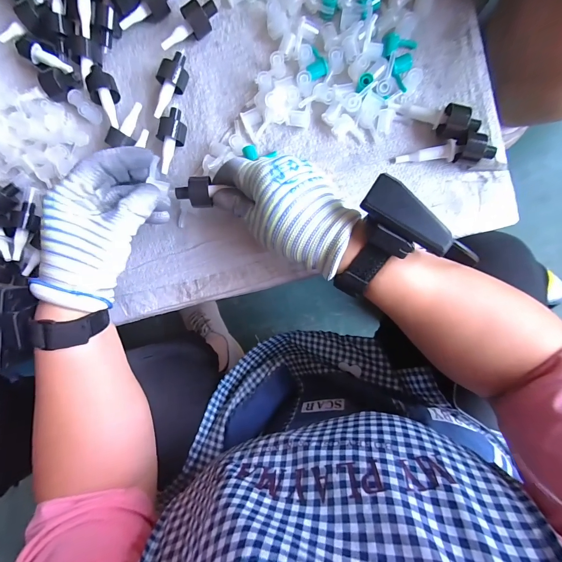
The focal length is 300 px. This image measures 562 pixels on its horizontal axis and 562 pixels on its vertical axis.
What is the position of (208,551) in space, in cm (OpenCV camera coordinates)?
(-4.1, 15.2, 16.8)

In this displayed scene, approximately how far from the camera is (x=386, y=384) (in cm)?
37.4

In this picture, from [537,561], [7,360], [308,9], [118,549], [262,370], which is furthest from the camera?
[262,370]

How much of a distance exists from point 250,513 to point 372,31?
1.415ft

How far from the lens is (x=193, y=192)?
0.29 metres

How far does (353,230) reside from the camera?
24.6cm

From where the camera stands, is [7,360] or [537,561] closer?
[537,561]

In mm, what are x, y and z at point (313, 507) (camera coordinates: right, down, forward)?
(21, 148, 195)

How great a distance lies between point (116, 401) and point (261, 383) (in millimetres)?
188

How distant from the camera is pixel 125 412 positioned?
0.951 ft

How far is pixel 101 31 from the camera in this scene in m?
0.33

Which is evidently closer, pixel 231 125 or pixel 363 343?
pixel 231 125

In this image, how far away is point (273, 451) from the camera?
0.24m

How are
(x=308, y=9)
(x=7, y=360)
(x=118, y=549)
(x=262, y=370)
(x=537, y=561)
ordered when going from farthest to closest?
(x=262, y=370)
(x=308, y=9)
(x=7, y=360)
(x=118, y=549)
(x=537, y=561)

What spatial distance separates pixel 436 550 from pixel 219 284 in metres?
0.29

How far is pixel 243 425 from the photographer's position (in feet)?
1.28

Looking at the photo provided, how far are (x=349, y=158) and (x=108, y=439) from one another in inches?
14.59

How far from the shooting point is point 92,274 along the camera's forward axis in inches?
9.81

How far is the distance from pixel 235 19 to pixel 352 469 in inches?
17.66

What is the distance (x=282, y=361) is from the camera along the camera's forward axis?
0.43 m

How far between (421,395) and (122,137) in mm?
450

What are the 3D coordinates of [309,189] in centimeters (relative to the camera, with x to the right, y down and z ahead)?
(2.4, -7.6, 24.9)
